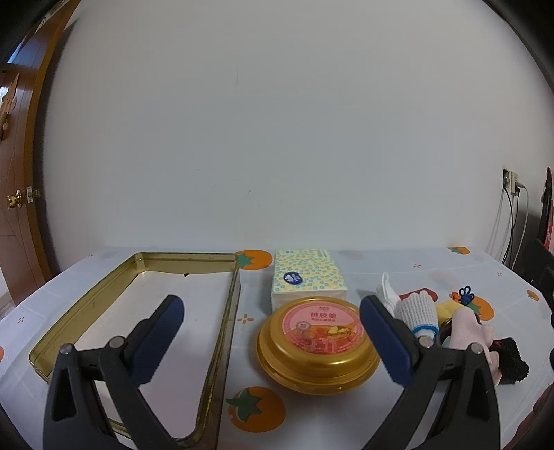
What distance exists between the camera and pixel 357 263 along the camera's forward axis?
41.1 cm

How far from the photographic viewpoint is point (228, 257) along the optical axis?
13.08 inches

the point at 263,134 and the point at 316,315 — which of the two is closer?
the point at 316,315

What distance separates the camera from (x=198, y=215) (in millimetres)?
465

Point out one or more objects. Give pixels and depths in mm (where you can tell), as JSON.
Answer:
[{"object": "pink cloth", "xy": [468, 330]}, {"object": "dotted tissue pack", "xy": [307, 277], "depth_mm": 258}, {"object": "black sock", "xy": [511, 362]}, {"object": "glove", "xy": [417, 313], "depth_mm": 180}, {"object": "empty gold tin tray", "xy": [221, 342], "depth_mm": 161}, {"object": "round gold tin", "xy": [317, 348], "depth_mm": 147}]

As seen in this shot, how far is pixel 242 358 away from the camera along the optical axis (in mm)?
194

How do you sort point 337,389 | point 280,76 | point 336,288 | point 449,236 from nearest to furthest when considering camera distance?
point 337,389 → point 336,288 → point 280,76 → point 449,236

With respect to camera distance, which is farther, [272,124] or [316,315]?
[272,124]

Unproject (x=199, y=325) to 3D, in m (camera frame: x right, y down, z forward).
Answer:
(-0.087, 0.107, 0.234)

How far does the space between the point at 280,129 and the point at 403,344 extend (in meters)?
0.427

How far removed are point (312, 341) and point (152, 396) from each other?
0.508ft

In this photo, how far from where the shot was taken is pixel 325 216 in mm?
457

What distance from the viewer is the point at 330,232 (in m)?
0.469

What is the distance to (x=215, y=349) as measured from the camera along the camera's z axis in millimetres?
150

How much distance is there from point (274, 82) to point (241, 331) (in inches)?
18.00

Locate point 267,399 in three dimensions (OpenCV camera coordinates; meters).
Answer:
(-0.003, 0.142, 0.146)

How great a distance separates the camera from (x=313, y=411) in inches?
5.18

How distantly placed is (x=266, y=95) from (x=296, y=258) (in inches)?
13.24
